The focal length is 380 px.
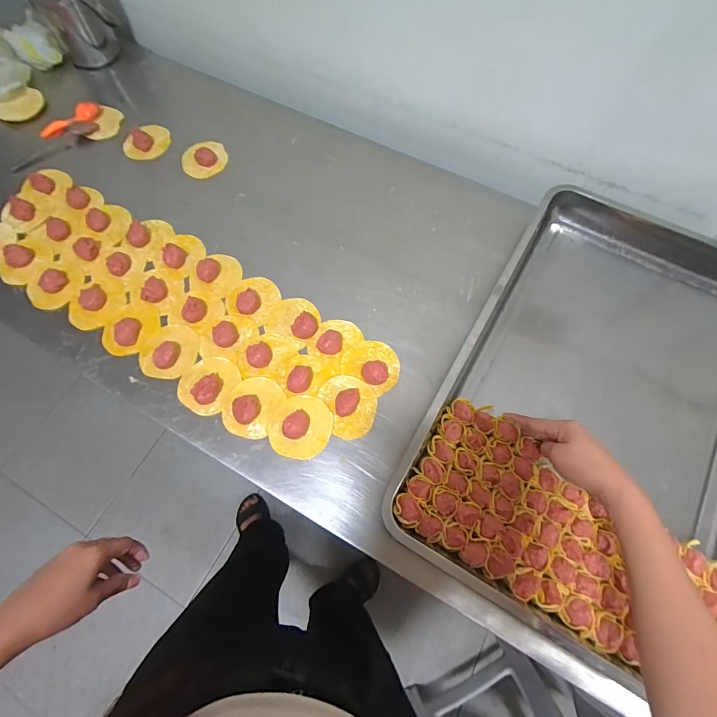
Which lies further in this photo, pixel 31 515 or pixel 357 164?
pixel 31 515

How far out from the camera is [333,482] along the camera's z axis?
498mm

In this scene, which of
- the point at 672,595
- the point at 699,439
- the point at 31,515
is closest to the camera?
the point at 672,595

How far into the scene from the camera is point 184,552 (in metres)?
1.174

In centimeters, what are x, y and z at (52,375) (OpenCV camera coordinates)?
(-106.0, 5.8, 132.9)

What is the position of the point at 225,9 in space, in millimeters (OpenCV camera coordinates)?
(-261, -685, 753)

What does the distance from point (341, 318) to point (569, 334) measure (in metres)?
0.345

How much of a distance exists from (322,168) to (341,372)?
40.1 cm

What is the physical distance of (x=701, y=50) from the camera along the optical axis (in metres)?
0.458

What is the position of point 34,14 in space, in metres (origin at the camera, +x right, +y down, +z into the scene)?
(-0.611, -0.649, 0.724)

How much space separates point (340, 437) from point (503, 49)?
62.5 centimetres

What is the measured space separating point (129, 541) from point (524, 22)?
0.857 metres

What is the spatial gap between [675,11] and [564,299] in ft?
1.157

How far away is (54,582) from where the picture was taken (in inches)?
13.99

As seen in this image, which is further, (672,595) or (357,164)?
(357,164)

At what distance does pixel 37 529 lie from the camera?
45.35 inches

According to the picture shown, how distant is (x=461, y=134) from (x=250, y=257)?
0.420 metres

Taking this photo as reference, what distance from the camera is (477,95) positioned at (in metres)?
0.626

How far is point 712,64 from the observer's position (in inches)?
18.09

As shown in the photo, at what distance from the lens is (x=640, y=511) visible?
1.129 ft

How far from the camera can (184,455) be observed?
1.254 metres

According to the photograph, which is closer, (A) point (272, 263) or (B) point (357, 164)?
(A) point (272, 263)

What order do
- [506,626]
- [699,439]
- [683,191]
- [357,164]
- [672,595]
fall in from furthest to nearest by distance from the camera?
[357,164] > [683,191] > [699,439] > [506,626] > [672,595]
